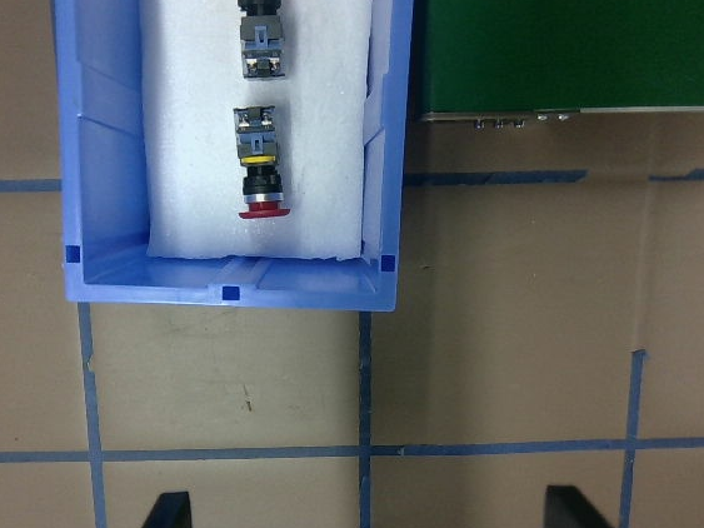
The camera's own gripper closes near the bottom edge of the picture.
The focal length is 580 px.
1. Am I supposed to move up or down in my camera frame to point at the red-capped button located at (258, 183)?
up
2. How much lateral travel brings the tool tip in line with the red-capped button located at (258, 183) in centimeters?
5.6 left
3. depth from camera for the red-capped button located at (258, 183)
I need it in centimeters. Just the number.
41.9
